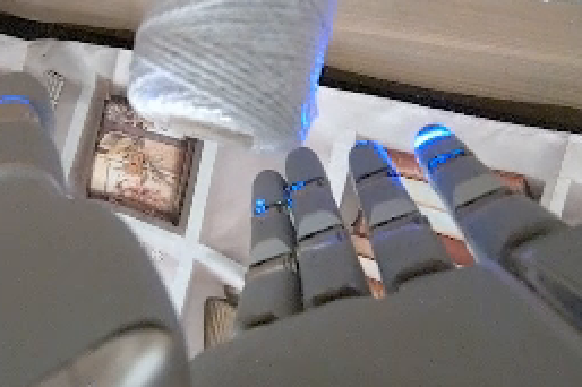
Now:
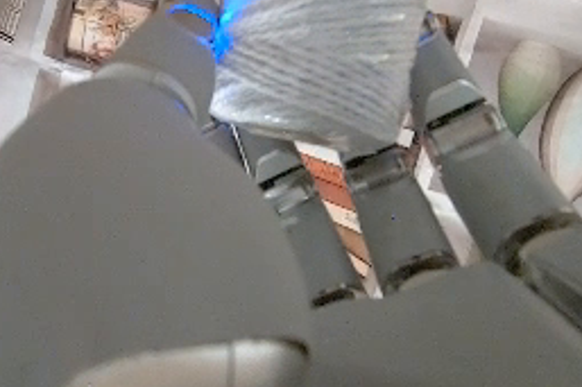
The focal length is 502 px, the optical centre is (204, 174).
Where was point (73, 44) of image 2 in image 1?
[96, 184]
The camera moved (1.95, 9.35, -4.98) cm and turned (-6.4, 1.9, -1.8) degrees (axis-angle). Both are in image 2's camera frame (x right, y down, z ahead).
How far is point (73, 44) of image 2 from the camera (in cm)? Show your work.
Match in image 1: (96, 184)
Lens distortion: small, but non-square pixels can throw off triangulation
Depth ≈ 64.5 cm
